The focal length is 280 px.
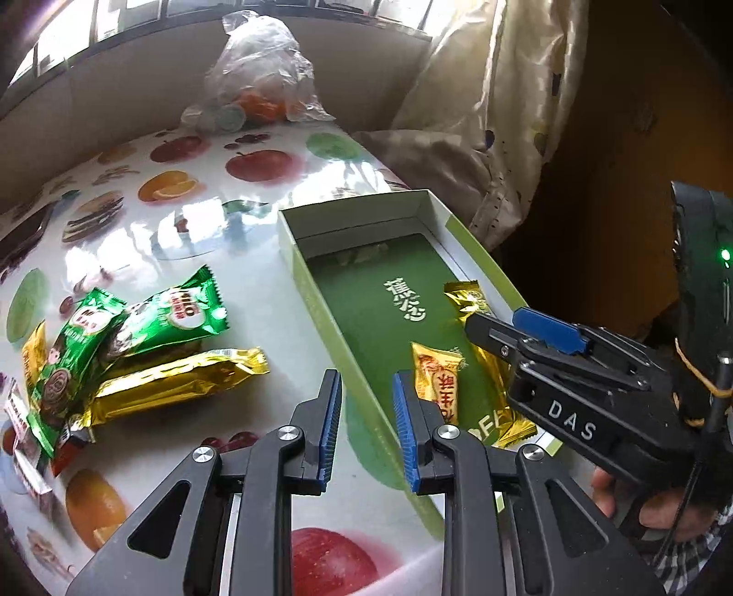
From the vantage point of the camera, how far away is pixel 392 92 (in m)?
0.51

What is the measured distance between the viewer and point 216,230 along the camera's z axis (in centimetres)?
21.7

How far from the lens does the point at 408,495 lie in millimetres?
141

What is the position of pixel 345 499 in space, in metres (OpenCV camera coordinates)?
(-0.011, 0.108, 0.134)

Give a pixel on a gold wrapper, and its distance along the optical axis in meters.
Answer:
(183, 380), 0.128 meters

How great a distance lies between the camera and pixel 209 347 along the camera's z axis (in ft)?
0.54

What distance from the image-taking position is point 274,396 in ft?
0.52

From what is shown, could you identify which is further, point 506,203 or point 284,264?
point 506,203

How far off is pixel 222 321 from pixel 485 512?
170 mm

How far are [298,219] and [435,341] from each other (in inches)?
5.46

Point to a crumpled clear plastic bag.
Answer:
[261,68]

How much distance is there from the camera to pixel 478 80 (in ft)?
1.46

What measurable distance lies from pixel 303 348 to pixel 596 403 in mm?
162

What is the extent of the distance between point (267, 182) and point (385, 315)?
0.640ft

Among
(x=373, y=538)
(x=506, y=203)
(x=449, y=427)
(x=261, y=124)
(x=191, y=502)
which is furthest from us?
(x=506, y=203)

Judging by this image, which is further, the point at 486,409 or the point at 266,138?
the point at 266,138

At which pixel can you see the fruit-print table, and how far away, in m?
(256, 256), 0.211 m

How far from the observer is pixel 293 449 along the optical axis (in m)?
0.07

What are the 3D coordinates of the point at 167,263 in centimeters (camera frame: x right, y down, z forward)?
(-16.1, -3.7, 18.8)

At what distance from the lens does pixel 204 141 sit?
304 millimetres
